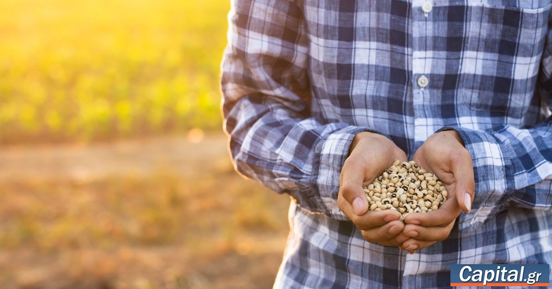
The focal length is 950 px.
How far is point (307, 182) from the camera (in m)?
1.01
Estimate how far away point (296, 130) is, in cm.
103.6
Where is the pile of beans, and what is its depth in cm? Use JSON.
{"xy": [406, 189], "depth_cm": 99.9}
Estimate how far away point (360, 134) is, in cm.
100.3
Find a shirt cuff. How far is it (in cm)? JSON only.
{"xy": [485, 176], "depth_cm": 97.1}
